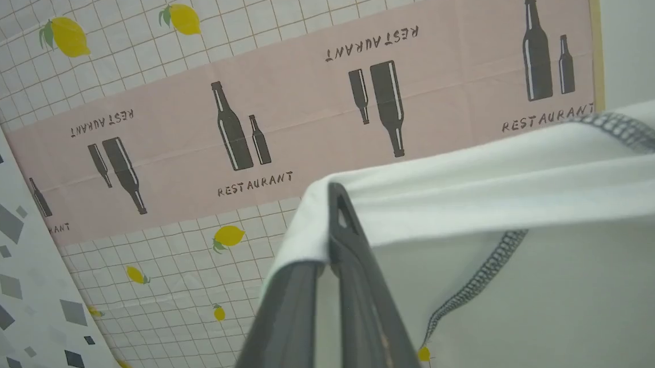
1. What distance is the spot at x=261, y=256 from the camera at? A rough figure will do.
0.66 meters.
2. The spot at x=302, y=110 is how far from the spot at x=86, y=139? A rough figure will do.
0.49 meters.
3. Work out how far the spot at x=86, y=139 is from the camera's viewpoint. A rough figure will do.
0.59 meters.
